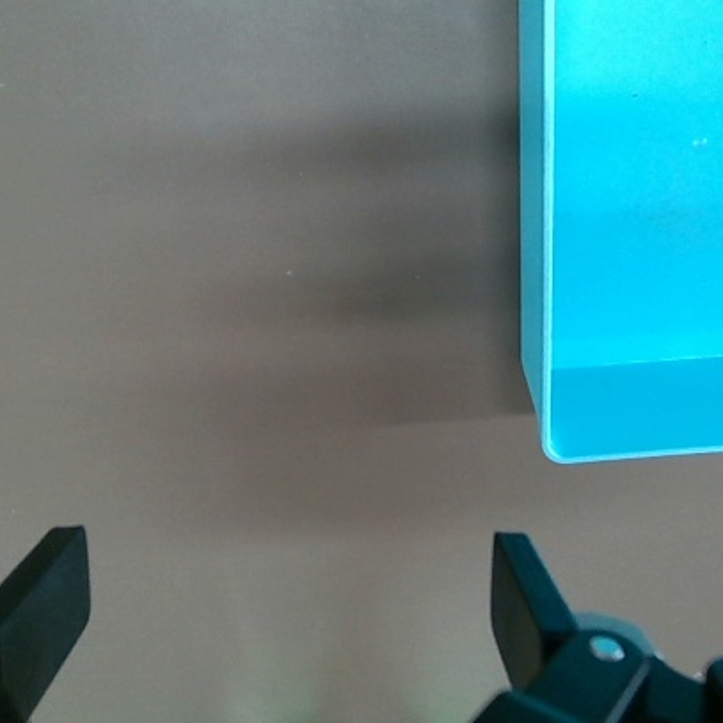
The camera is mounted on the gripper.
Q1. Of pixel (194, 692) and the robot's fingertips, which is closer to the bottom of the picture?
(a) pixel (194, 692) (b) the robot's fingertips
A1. a

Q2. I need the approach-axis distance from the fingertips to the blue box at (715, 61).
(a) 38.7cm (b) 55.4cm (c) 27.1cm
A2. c

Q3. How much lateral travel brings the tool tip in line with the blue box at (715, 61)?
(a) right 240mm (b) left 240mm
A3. a

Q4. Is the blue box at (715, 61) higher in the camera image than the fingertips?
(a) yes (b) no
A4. a

